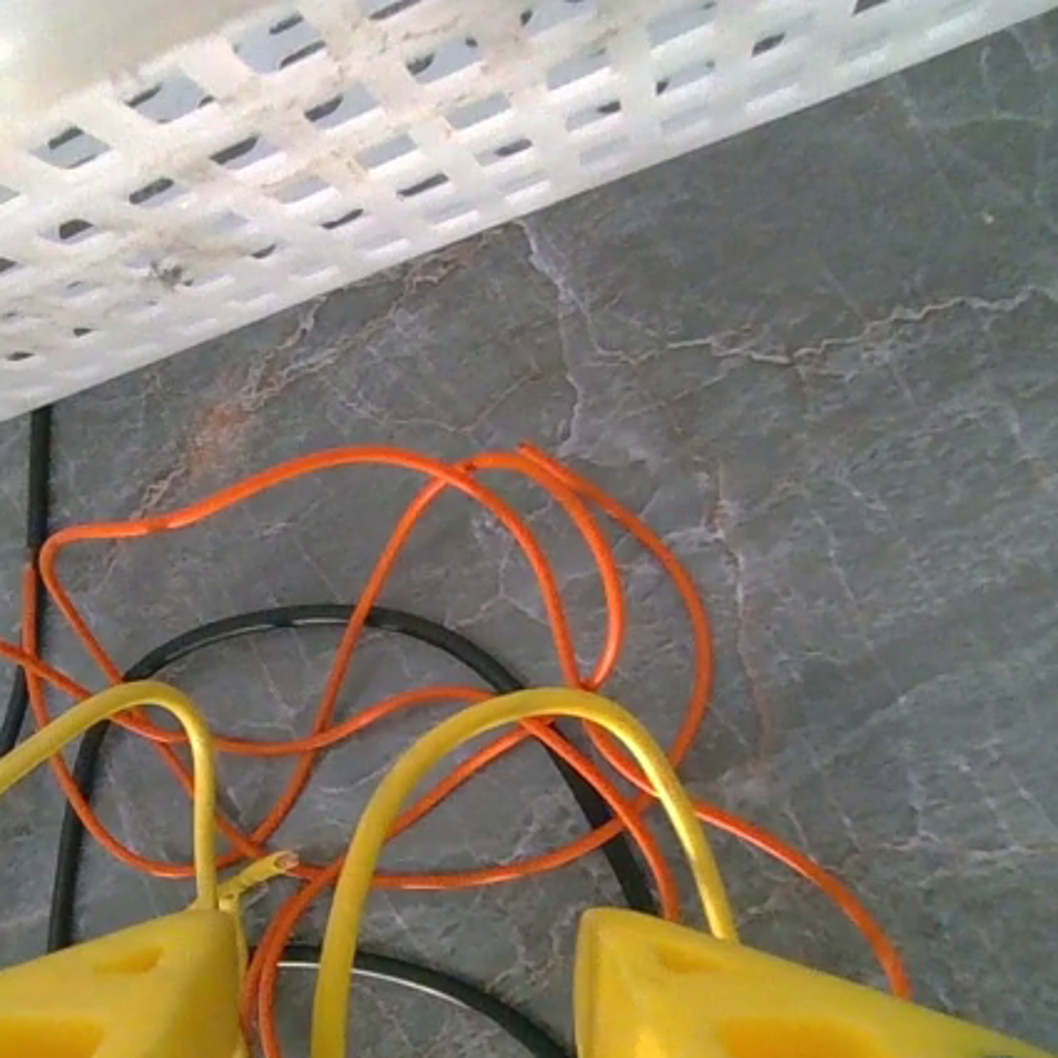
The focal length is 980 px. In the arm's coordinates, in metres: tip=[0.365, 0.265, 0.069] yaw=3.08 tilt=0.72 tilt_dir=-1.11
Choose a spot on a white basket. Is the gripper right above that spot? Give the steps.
White basket: at (237, 192)
Going straight down, the gripper lands at: (544, 886)
Error right in the image ≈ -0.015 m
Error up in the image ≈ 0.077 m
Image right, in the arm's axes = (cos(yaw), sin(yaw)) = (cos(3.08), sin(3.08)) = (-0.998, 0.062)
Image up, in the arm's axes = (-sin(yaw), cos(yaw)) = (-0.062, -0.998)
Move = error right × image right + error up × image up = -0.015 × (-0.998, 0.062) + 0.077 × (-0.062, -0.998) = (0.010, -0.078) m
Target = tip + move = (0.365, 0.265) + (0.010, -0.078) = (0.375, 0.187) m
Length of the move = √(0.010² + (-0.078)²) = 0.079 m
Lined up (within 0.02 m)? 0.079 ≥ 0.02, so no
